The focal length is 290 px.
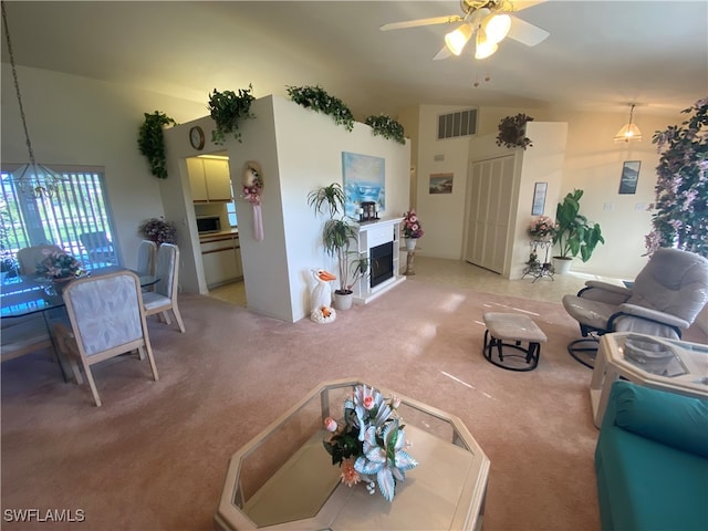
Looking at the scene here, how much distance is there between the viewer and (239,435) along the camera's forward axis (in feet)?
6.15

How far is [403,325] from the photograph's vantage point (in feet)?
10.8

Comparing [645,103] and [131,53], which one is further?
[645,103]

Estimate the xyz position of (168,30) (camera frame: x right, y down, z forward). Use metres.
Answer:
(-2.03, -2.58, 3.15)

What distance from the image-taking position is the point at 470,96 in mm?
5062

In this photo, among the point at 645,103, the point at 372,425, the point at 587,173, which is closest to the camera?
the point at 372,425

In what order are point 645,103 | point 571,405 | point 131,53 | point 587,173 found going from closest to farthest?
1. point 571,405
2. point 131,53
3. point 645,103
4. point 587,173

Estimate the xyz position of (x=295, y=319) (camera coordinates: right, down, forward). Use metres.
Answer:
(-0.71, 0.65, 3.49)

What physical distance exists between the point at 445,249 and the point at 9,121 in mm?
7077

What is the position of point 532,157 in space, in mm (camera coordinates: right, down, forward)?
(2844, -1717, 4574)

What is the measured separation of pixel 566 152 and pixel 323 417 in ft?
20.1

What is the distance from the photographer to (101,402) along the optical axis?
219 cm

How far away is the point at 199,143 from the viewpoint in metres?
3.77

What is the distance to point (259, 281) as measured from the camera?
12.0 ft

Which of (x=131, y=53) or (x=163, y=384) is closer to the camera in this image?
(x=163, y=384)

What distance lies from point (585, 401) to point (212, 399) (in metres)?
2.78

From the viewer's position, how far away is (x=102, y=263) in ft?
13.7

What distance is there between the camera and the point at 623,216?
5109 millimetres

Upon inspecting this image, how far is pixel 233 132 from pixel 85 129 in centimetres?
227

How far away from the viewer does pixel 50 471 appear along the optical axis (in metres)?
1.66

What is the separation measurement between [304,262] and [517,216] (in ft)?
11.9

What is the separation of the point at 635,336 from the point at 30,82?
648 centimetres

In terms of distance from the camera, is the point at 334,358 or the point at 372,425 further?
the point at 334,358
